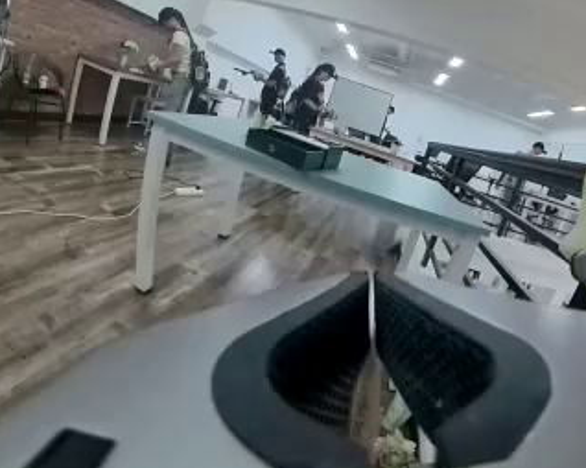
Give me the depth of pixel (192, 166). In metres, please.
About 2.79 metres
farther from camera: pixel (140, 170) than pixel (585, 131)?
No
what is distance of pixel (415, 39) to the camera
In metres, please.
About 2.40 metres
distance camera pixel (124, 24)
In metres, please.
About 2.48 metres
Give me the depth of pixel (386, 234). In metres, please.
About 2.58 metres
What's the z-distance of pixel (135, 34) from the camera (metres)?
About 2.67 metres
